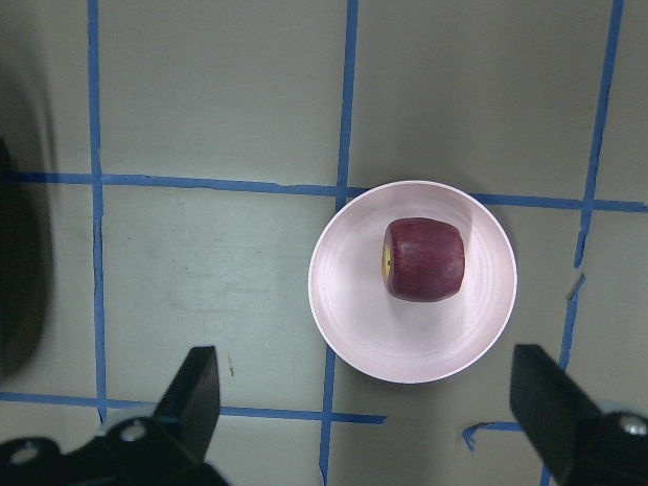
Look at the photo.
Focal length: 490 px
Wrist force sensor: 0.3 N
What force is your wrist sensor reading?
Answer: 0.3 N
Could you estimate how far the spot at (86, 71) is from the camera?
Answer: Roughly 45.4 centimeters
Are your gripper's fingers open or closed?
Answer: They are open, with a wide gap between them.
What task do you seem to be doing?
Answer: reaching for the dark red item
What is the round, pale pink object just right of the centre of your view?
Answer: a plate
